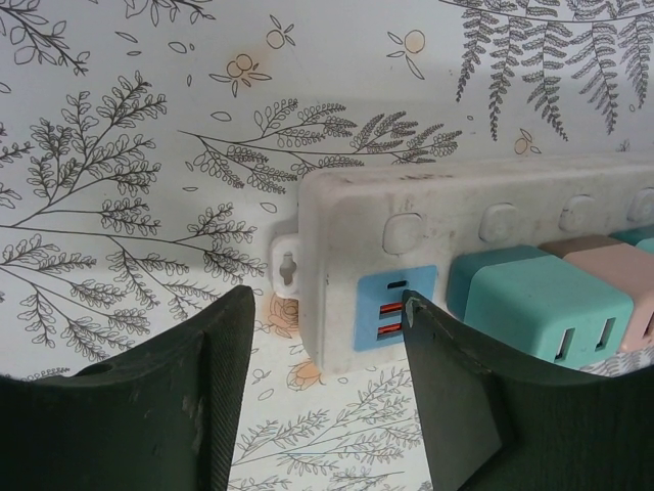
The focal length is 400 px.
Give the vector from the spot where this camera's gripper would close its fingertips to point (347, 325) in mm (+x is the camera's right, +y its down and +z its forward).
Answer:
(8, 11, 0)

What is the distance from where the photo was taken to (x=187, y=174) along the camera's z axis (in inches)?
5.45

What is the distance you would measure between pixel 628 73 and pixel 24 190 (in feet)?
0.836

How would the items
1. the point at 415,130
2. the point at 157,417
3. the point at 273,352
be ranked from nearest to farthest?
1. the point at 157,417
2. the point at 415,130
3. the point at 273,352

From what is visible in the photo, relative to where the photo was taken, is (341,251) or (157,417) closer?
(157,417)

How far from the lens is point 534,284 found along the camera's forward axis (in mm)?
131

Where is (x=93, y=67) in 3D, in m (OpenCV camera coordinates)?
(-0.068, -0.053, 0.117)

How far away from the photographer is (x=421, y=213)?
0.141 meters

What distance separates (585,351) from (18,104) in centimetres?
18.9

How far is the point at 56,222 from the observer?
0.428 feet

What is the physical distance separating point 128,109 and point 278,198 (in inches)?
2.29

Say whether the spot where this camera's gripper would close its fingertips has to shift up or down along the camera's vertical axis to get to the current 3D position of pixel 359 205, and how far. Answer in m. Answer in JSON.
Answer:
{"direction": "up", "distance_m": 0.032}

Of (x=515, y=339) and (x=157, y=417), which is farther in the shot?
(x=515, y=339)

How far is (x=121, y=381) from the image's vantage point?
6.2 cm

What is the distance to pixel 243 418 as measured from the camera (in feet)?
0.631

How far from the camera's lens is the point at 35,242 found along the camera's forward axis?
131 millimetres

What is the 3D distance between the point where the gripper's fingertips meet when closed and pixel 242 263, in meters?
0.037

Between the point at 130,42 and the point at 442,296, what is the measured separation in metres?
0.137

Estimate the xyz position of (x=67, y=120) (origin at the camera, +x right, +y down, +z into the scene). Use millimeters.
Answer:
(-78, -38, 120)

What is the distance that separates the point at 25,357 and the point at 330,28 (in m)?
0.160

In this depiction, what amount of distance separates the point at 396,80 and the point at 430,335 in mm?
97

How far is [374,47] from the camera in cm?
14.3

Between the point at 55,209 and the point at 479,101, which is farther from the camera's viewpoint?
the point at 479,101

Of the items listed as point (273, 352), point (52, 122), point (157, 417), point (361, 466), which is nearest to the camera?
point (157, 417)

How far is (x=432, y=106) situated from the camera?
0.525 ft

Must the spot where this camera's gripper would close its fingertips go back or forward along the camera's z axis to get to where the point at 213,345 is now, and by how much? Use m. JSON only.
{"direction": "back", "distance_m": 0.051}

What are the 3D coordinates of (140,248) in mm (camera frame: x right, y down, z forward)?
(-66, 1, 143)
